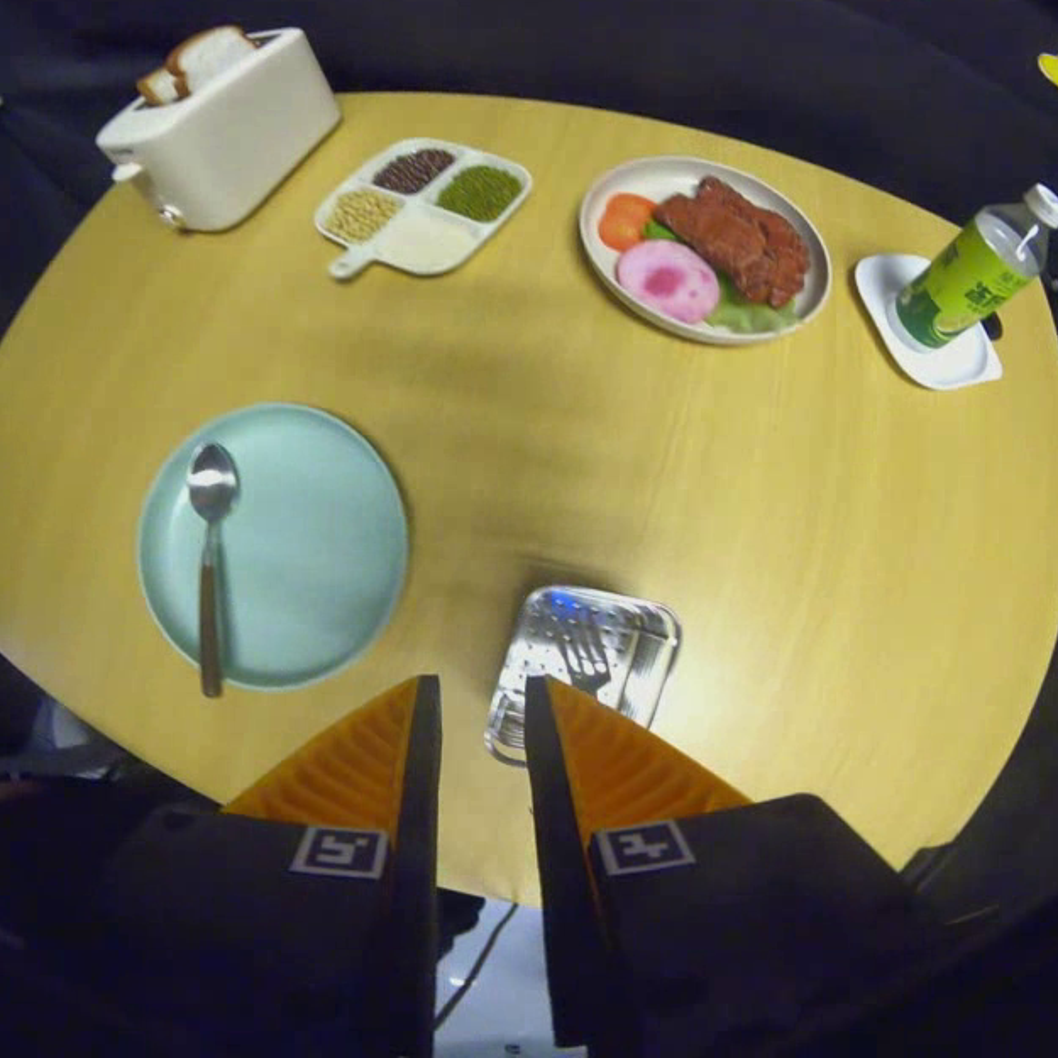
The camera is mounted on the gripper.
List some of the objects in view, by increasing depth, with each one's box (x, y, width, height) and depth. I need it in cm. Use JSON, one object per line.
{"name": "brown meat", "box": [657, 178, 150, 128], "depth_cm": 34.9}
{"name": "light blue plate", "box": [137, 403, 271, 288], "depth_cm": 35.1}
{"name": "white toaster", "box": [96, 29, 244, 203], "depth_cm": 35.4}
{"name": "white divided dish", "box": [579, 156, 252, 189], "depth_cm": 40.6}
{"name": "white divided dish", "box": [313, 137, 219, 142], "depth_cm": 41.0}

